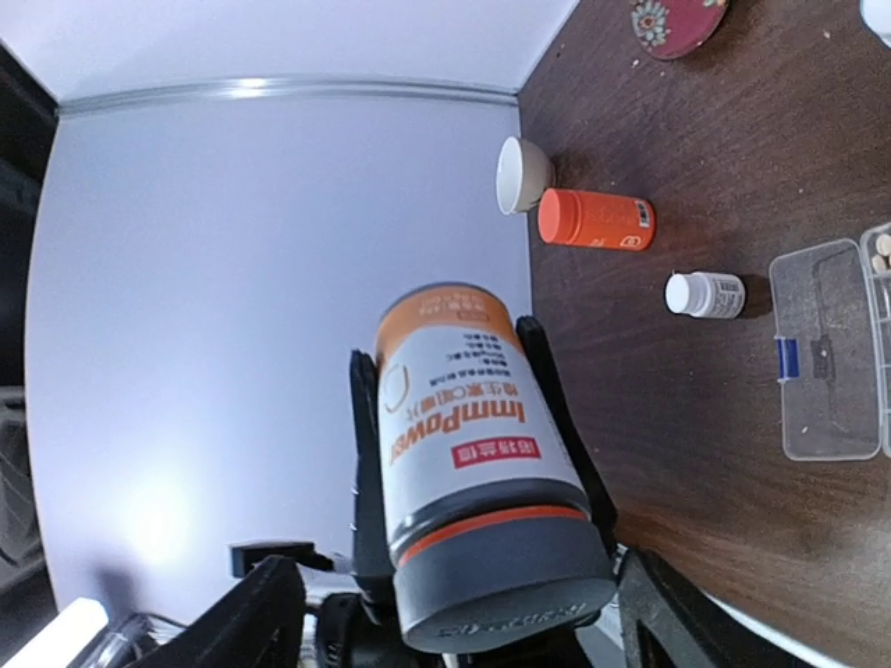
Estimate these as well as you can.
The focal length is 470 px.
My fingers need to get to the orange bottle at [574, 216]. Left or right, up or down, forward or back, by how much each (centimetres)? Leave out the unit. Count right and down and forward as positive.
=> [+10.7, -1.7, +35.3]
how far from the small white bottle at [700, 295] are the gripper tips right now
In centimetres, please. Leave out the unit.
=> 28.7
